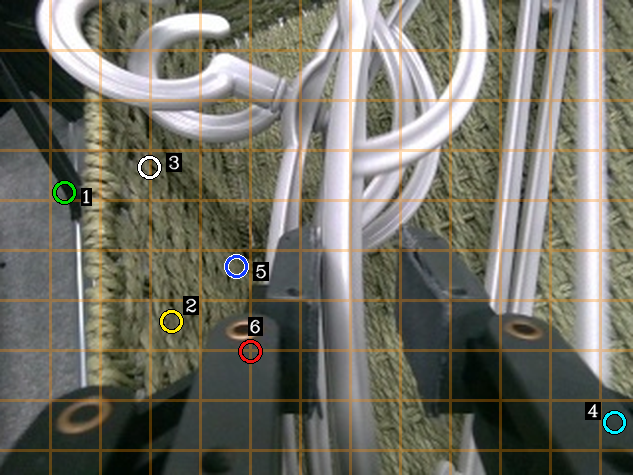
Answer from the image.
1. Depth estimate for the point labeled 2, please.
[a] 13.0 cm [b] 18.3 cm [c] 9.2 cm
a
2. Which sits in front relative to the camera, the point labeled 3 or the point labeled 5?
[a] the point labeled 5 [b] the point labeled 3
b
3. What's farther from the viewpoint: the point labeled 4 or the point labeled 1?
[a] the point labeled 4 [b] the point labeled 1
b
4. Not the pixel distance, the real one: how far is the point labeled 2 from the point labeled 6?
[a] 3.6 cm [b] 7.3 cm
b
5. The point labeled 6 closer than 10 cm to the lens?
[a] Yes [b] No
a
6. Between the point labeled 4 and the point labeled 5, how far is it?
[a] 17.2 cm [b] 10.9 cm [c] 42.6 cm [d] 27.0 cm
a
